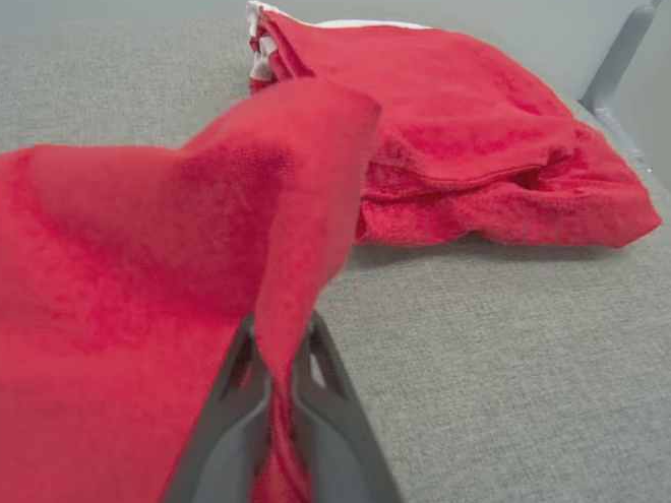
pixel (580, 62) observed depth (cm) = 89
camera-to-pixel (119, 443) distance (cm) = 12
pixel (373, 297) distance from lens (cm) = 21
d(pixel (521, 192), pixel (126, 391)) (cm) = 17
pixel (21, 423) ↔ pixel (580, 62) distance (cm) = 96
